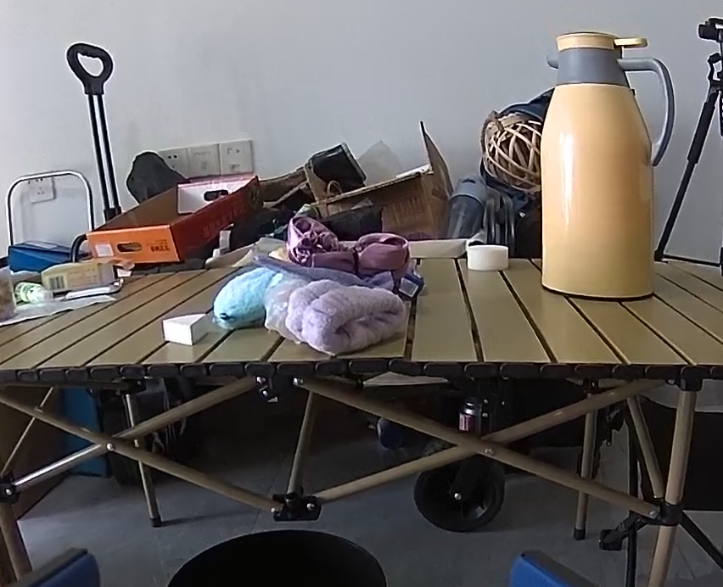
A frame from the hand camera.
For my depth test, please say which of the spot at pixel <371, 320> and the spot at pixel <695, 373> is the farther object. Answer: The spot at pixel <371, 320>
which is nearer, the spot at pixel <509, 474> or the spot at pixel <605, 250> Answer: The spot at pixel <605, 250>
I want to know how far the spot at pixel <266, 37> is from the camera. Answer: 1.6 m
Say whether the spot at pixel <479, 6> is located less than 1 m from the camera that shot this. Answer: No
the depth at the spot at pixel <242, 416>? Answer: 1.7 m
